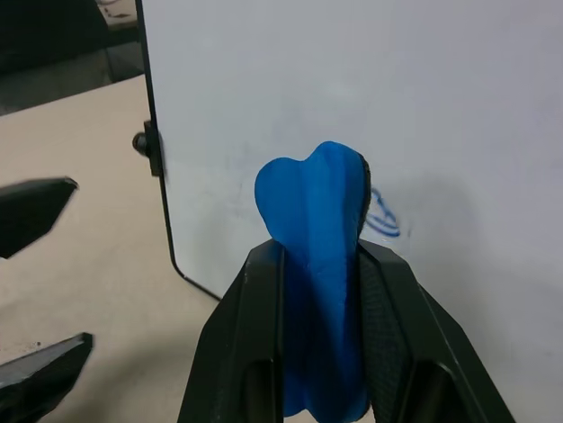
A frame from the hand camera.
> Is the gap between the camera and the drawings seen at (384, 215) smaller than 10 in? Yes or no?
yes
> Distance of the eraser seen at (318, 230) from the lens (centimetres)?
around 8.4 cm
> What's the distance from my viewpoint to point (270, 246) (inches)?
around 3.3 in
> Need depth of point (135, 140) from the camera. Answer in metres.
around 0.255 m
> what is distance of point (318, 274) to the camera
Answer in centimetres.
around 8.2 cm
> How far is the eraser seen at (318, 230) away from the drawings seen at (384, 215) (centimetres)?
around 8.6 cm
